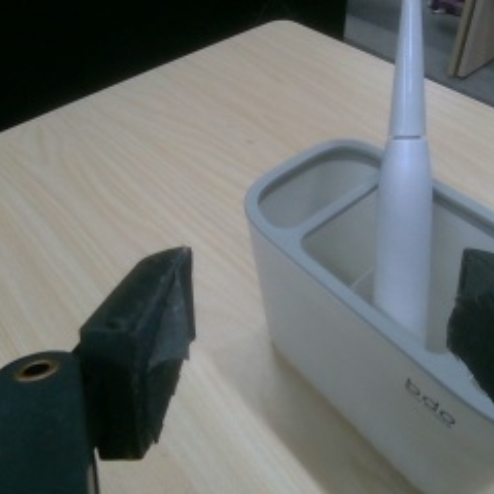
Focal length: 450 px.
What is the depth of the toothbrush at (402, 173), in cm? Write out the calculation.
True size ≈ 2.0 cm
Opposite edges: (382, 173), (431, 175)
Size in pixels = √((431 - 382)² + (175 - 173)²) = 49 px
Depth = focal length × true size / size in pixels = 450 × 2.0 / 49 = 18.4 cm
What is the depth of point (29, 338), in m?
0.29
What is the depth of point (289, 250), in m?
0.18
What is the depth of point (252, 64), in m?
0.50
